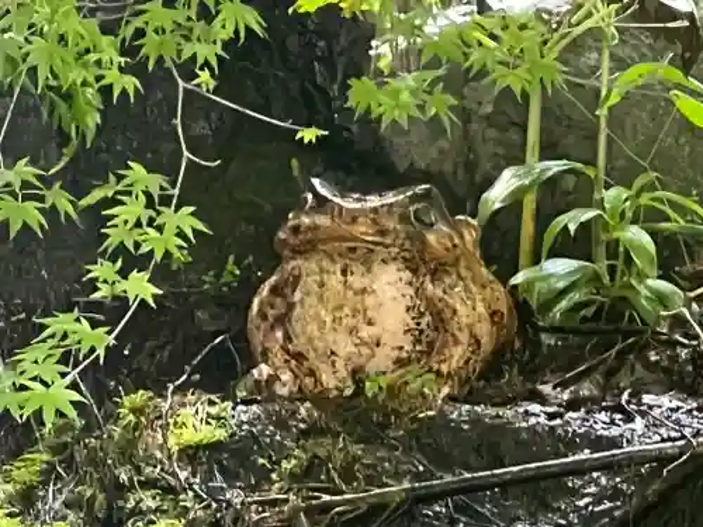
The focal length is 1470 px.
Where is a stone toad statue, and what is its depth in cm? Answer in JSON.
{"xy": [376, 295], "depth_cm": 153.9}
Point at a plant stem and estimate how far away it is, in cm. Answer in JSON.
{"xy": [601, 149], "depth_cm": 176.7}
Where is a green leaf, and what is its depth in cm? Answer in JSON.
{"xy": [520, 184], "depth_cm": 167.7}
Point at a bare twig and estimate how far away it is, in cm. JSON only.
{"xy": [235, 106], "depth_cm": 161.8}
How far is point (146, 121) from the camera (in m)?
1.82
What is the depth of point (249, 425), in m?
1.50
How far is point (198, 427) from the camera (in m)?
1.48
